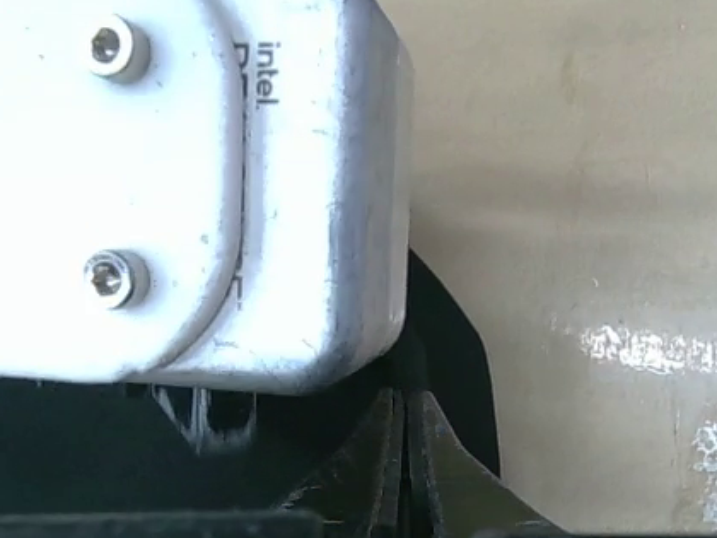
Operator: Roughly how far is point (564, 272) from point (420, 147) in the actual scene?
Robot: About 4 inches.
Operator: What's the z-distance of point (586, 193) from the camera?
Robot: About 11 inches.
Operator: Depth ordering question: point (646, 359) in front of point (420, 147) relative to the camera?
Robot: Yep.
